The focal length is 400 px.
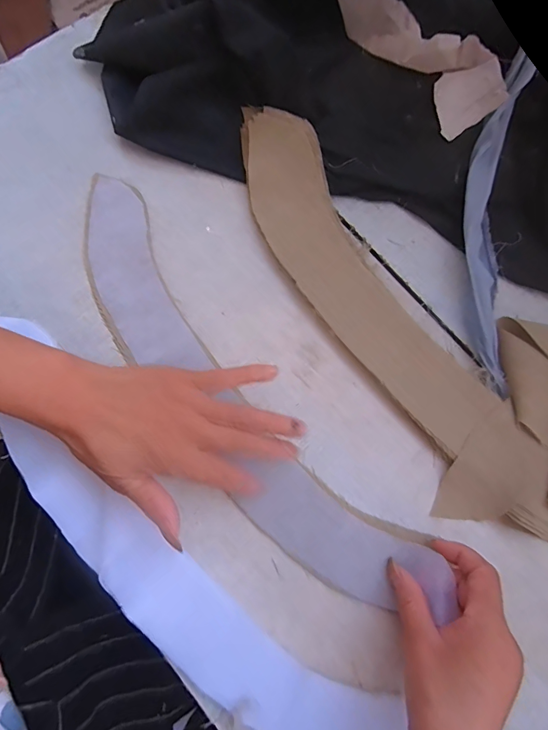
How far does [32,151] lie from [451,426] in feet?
1.446

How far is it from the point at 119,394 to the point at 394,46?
40.4 centimetres

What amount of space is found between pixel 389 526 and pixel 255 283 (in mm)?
228

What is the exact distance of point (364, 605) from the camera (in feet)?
1.011

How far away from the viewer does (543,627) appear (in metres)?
0.321

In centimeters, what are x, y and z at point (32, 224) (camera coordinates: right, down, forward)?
(-21.5, -12.5, 35.3)

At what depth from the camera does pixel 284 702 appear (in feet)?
0.942

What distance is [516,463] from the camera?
0.313 metres

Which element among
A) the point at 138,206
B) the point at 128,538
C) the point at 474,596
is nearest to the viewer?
the point at 474,596

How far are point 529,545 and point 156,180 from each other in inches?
17.57

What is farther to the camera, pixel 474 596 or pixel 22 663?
pixel 22 663

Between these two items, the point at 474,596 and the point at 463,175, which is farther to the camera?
the point at 463,175

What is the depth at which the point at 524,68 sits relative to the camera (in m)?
0.353

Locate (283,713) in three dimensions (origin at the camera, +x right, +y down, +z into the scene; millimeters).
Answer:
(7, 244, 287)

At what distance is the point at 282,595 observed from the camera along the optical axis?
0.307m

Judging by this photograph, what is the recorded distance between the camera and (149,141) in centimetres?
36.0

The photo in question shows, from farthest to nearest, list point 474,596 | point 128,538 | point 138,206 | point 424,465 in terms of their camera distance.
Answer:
point 138,206 → point 424,465 → point 128,538 → point 474,596

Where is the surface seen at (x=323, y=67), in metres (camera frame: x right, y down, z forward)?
(0.047, -0.284, 0.381)

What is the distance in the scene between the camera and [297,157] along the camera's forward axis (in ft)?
1.147

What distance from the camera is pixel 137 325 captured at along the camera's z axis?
0.339 metres

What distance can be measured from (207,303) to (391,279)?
166 millimetres

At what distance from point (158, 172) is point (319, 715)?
18.08 inches

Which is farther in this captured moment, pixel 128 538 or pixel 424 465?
pixel 424 465
